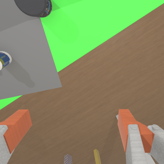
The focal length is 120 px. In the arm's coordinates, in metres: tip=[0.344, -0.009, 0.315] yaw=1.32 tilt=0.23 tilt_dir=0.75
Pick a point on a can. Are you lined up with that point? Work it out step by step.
Can: pixel (35, 7)
Where the gripper would land: (70, 43)
Error right in the picture ≈ -0.079 m
Error up in the picture ≈ 0.106 m
Picture right, in the arm's axes = (cos(yaw), sin(yaw)) = (cos(1.32), sin(1.32)) = (0.248, 0.969)
Picture up, in the arm's axes = (-sin(yaw), cos(yaw)) = (-0.969, 0.248)
Move = error right * picture right + error up * picture up = -0.079 * (0.248, 0.969) + 0.106 * (-0.969, 0.248) = (-0.122, -0.050) m
Goal = tip + move = (0.344, -0.009) + (-0.122, -0.050) = (0.222, -0.059) m
Distance to move = sqrt((-0.122)^2 + (-0.050)^2) = 0.132 m
Lined up (within 0.02 m)? 0.132 >= 0.02, so no
